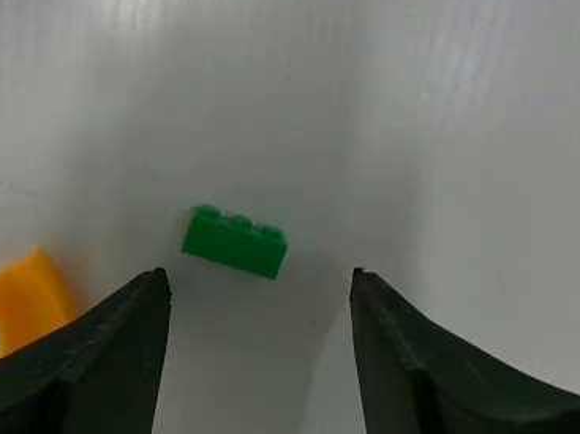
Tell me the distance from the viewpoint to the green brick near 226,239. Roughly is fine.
roughly 15 cm

